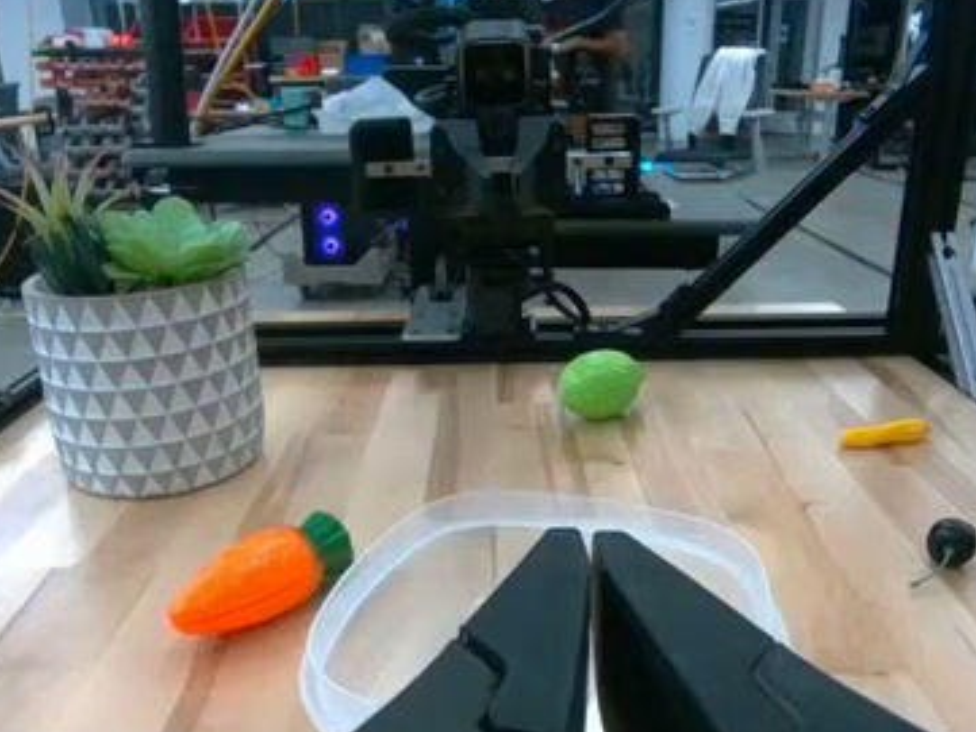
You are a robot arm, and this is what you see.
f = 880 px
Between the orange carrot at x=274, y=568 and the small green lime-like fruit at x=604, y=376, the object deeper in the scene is the small green lime-like fruit.
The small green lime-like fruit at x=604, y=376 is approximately 5.8 centimeters in width.
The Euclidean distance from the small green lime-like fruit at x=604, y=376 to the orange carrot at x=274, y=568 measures 30.9 centimeters.
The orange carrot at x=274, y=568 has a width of 3.9 centimeters.
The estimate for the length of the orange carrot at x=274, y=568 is 9.1 centimeters.
